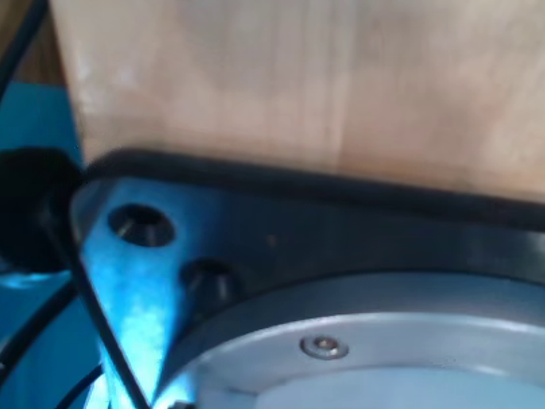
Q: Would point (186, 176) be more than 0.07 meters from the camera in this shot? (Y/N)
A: Y
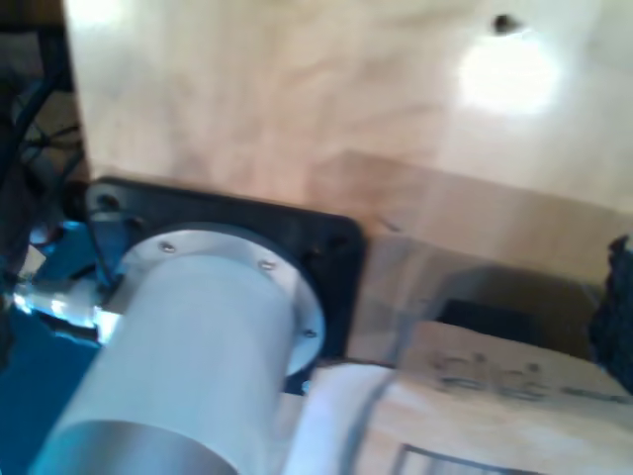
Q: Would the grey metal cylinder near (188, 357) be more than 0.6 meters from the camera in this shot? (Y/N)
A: N
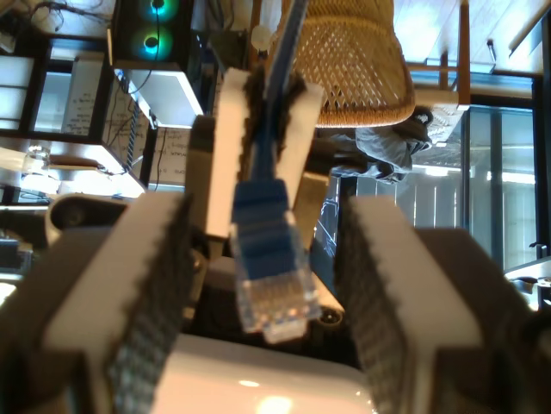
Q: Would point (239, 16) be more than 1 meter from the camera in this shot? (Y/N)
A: Y
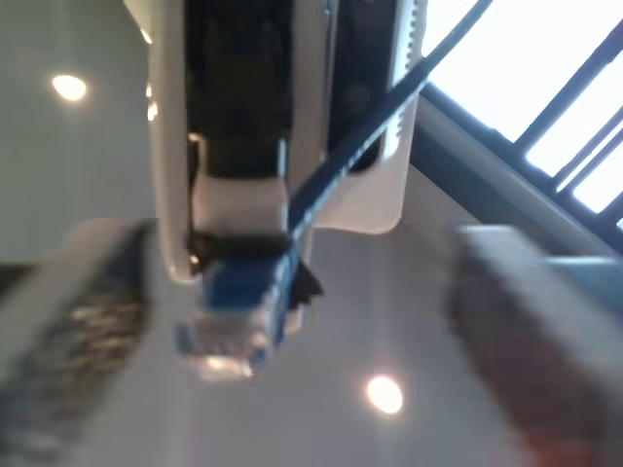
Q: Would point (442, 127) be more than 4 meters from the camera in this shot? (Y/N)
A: N
